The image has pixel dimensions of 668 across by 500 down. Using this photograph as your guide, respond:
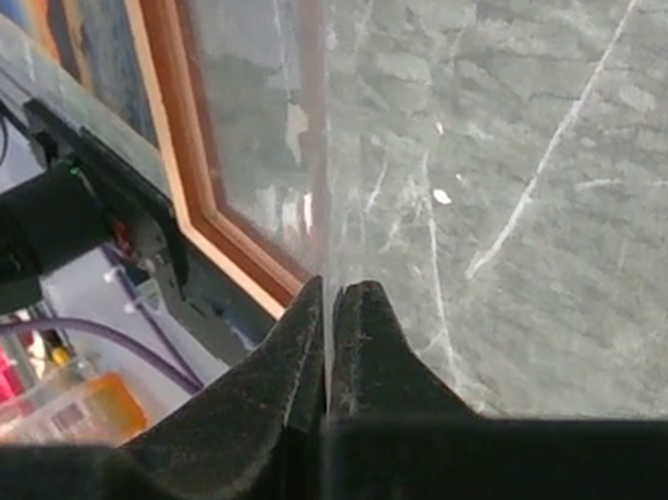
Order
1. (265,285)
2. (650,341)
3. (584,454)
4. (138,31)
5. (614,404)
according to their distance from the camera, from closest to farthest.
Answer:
(584,454) → (650,341) → (614,404) → (138,31) → (265,285)

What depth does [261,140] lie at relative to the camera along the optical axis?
0.39m

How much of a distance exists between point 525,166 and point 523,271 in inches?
1.65

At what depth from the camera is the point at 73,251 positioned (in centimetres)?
58.9

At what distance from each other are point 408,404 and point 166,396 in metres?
0.73

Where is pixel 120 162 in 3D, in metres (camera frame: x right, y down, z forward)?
(-0.136, -0.057, 0.565)

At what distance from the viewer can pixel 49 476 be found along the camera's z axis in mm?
34

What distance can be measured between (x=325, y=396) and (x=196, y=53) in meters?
0.32

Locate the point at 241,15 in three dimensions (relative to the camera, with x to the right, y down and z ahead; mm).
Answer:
(-37, -93, 344)

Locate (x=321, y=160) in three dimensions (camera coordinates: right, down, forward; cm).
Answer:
(-0.5, -3.6, 35.2)

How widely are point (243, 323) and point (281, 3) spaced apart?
245 millimetres

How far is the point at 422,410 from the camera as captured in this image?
0.286 feet

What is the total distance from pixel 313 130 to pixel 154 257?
0.868 ft

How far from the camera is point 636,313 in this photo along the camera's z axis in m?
0.25

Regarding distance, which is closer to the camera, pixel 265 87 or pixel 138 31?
pixel 265 87

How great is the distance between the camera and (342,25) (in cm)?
29.4

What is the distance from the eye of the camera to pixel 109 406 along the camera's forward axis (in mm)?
883

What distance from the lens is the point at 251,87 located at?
0.37 m

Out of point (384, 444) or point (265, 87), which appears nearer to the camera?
point (384, 444)

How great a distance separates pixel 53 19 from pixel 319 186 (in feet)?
0.82

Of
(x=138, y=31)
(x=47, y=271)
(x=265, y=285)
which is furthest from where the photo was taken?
(x=47, y=271)

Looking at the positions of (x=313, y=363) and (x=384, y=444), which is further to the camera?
(x=313, y=363)

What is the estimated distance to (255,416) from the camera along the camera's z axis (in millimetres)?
87
